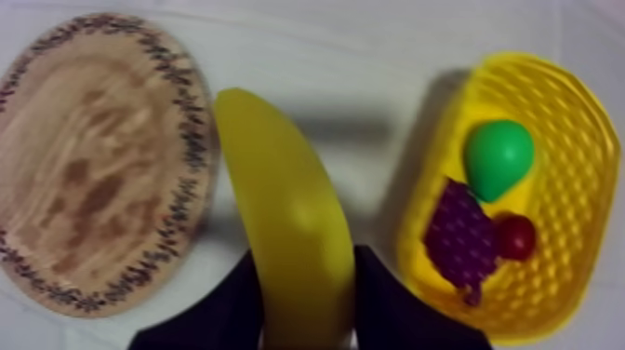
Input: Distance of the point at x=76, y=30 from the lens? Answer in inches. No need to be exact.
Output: around 11 inches
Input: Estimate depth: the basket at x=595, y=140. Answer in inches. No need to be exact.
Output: around 10 inches
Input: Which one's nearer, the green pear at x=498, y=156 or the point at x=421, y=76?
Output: the green pear at x=498, y=156
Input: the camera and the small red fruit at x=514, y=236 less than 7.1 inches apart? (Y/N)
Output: N
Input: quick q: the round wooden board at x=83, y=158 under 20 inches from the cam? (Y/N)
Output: Y
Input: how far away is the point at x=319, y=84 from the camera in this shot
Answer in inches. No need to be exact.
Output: around 13 inches
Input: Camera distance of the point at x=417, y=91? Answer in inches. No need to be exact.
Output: around 13 inches
